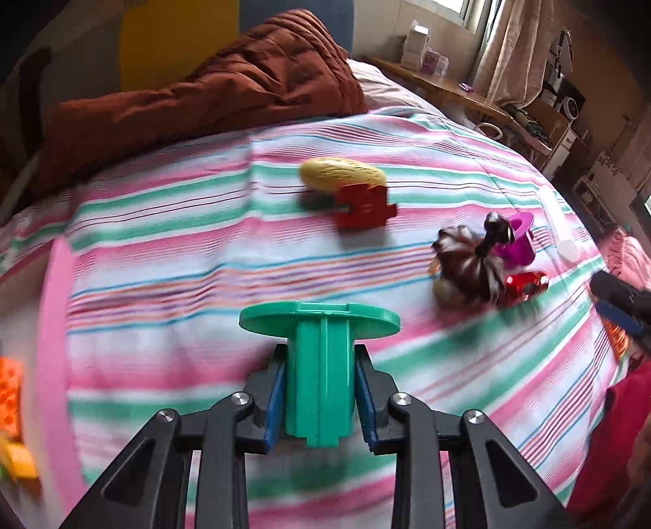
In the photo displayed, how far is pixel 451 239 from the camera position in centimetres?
15.3

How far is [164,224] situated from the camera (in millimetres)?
165

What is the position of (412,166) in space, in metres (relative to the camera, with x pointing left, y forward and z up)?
(-0.105, 0.250, 0.134)

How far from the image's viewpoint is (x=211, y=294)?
140 millimetres

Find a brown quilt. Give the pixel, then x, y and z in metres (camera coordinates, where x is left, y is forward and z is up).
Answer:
[212,94], at (0.118, 0.196, 0.208)

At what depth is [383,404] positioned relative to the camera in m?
0.07

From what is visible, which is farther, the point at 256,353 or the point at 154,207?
the point at 154,207

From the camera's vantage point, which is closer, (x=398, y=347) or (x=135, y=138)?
(x=398, y=347)

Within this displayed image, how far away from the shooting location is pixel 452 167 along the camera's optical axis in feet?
0.88

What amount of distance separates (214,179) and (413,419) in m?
0.23

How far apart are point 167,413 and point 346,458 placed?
0.09m

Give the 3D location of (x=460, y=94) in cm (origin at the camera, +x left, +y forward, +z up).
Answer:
(-48.3, 57.0, 65.3)

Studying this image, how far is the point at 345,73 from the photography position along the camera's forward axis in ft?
0.93

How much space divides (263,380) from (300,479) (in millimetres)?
63

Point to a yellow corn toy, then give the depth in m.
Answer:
(342,174), 0.184 m

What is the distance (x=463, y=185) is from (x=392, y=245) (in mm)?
163

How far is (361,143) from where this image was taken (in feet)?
0.84

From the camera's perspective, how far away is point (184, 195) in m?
0.18

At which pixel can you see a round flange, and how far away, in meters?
[320, 358], 0.091 meters

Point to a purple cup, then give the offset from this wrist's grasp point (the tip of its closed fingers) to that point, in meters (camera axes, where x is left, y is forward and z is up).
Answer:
[519, 240], offset (-0.184, 0.044, 0.075)

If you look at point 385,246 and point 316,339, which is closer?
point 316,339

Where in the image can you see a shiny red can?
(527, 285)
